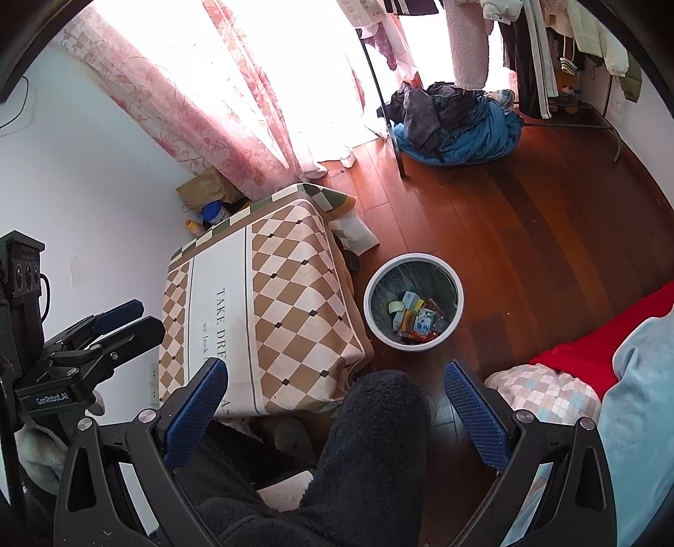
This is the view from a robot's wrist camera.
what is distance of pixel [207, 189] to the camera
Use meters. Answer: 1.266 m
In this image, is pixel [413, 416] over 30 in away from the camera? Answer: nope
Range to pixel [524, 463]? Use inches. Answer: 1.8 in
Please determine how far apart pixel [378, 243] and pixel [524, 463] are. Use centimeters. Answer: 100.3 cm
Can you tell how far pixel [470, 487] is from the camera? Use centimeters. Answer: 55.6 cm
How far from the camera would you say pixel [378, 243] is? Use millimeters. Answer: 1016 mm
